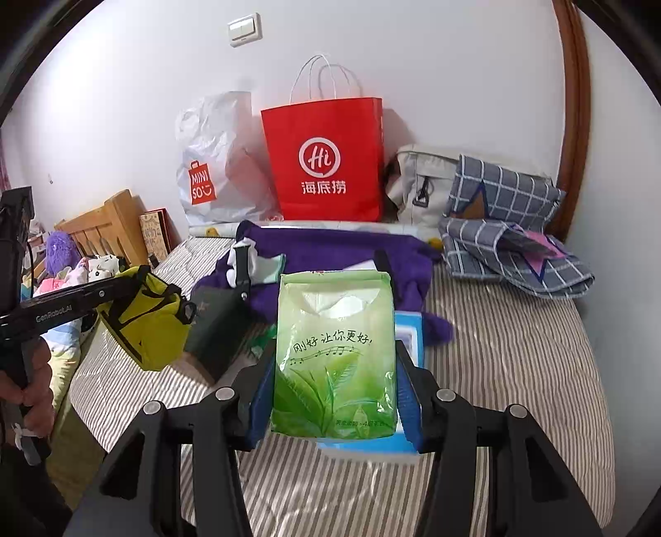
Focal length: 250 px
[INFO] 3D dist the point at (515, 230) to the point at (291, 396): 13.0 inches
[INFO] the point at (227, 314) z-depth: 11.9 inches
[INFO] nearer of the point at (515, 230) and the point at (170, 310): The point at (170, 310)
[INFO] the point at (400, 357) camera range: 3.8 inches
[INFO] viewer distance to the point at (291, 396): 3.7 inches
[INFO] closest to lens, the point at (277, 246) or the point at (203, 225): The point at (277, 246)
